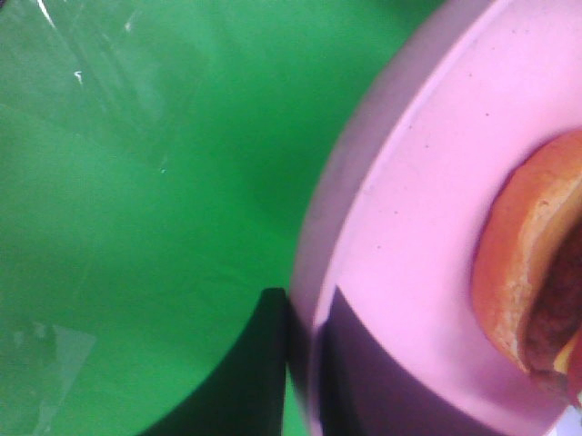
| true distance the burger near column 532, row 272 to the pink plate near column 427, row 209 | 4 cm. |
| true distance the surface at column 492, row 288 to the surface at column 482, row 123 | 6 cm. |
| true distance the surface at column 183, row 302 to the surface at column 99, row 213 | 7 cm. |
